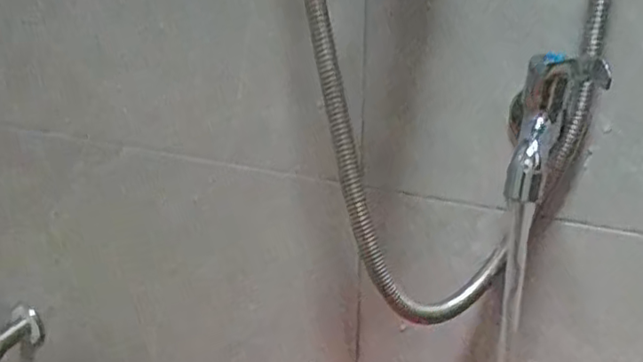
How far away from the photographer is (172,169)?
579mm

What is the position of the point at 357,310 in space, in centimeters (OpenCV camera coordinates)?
(3.0, 10.8, 54.4)

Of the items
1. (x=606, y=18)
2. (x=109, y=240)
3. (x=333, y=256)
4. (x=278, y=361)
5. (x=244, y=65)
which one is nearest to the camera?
(x=606, y=18)

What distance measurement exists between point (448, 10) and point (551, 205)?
0.149 metres

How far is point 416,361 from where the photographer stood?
54.4cm

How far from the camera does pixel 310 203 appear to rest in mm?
534

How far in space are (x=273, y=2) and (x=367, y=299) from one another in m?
0.249

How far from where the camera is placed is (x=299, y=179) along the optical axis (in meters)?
0.520

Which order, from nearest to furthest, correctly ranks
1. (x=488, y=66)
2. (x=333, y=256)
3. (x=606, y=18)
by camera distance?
(x=606, y=18)
(x=488, y=66)
(x=333, y=256)

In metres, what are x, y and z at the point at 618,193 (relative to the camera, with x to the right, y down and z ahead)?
(0.196, 0.008, 0.428)

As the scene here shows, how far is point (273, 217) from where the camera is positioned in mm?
565

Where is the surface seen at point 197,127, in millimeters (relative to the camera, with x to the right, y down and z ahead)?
(-104, -45, 549)

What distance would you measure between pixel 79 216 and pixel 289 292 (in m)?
0.256

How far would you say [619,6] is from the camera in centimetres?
37.5

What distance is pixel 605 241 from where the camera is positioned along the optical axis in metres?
0.440

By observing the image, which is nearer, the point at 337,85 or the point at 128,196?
the point at 337,85

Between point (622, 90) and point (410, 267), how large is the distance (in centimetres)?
20.1

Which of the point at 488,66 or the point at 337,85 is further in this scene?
the point at 488,66

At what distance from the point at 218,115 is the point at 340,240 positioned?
0.143 meters

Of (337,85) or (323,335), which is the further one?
(323,335)

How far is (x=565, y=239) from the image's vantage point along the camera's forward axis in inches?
17.71

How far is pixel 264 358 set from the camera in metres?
0.639

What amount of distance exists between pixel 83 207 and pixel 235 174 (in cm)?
23.2
